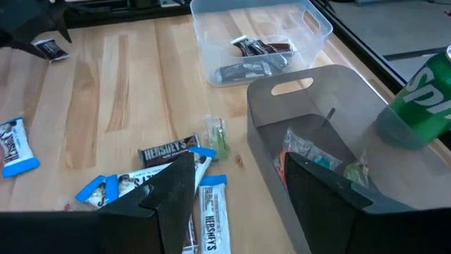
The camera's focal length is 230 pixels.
### Moving forward 30 centimeters along where it's aimed, does the hand stay short of the grey basket at <318, 147>? (Y/N)
N

### From the wrist camera view, is the grey basket at <318, 147> on the gripper's left side? (Y/N)
N

